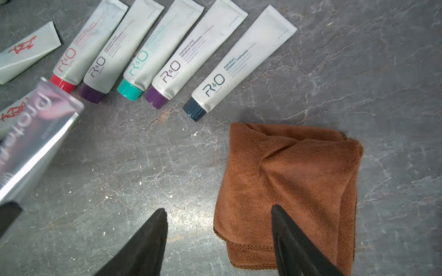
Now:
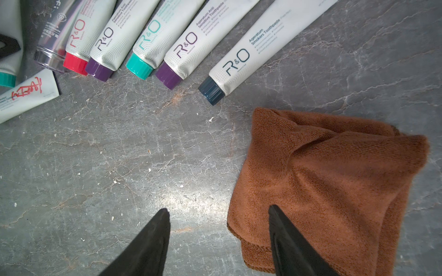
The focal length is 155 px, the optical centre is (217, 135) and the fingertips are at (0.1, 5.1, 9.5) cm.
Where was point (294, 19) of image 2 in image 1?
[259, 50]
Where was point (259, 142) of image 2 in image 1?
[235, 152]
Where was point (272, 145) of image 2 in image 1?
[246, 154]
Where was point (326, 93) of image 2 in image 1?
[290, 108]
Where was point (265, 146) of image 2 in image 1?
[240, 155]
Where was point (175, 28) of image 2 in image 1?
[160, 57]
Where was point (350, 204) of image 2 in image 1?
[314, 200]
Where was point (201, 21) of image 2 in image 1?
[183, 52]
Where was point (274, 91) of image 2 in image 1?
[248, 107]
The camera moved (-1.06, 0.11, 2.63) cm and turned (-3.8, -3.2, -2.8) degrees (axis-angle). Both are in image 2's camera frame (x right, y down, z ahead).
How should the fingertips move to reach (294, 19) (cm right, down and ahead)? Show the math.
Match in image 1: (259, 50)
Lens distortion: small
Corrected for the turn = (259, 50) rotated by (3.8, 3.2, 2.8) degrees = (275, 37)
Disparity in x = 275 - 294 = -19 px
Pixels from centre = 275 - 217 = 58 px
Depth = (focal length · move right - pixels from centre · move ahead) / disparity = (155 · (-1.06) - 58 · 2.63) / (-19) = (-164.3 - 152.54) / (-19) = -316.84 / (-19) = 16.7 cm
Right of the camera ≈ 8.2 cm
Down from the camera ≈ -11.6 cm
Offset = (right, down, depth) - fingertips = (8.2, -11.6, 16.7) - (0.1, 5.1, 9.5) = (8.1, -16.7, 7.2) cm
If I closed now, would that point be between the fingertips? no
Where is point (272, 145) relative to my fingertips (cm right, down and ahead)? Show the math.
Match in image 1: (246, 154)
Lens distortion: small
Corrected for the turn = (246, 154) rotated by (3.8, 3.2, 2.8) degrees = (254, 145)
Disparity in x = 254 - 272 = -18 px
Pixels from centre = 254 - 217 = 37 px
Depth = (focal length · move right - pixels from centre · move ahead) / disparity = (155 · (-1.06) - 37 · 2.63) / (-18) = (-164.3 - 97.31) / (-18) = -261.61 / (-18) = 14.5 cm
Right of the camera = (x - centre x) · depth / focal length = (272 - 217) · 14.5 / 155 = 5.1 cm
Down from the camera = (y - centre y) · depth / focal length = (145 - 135) · 14.5 / 155 = 0.9 cm
Offset = (right, down, depth) - fingertips = (5.1, 0.9, 14.5) - (0.1, 5.1, 9.5) = (5.0, -4.2, 5.0) cm
If I closed now, would that point be between the fingertips? no
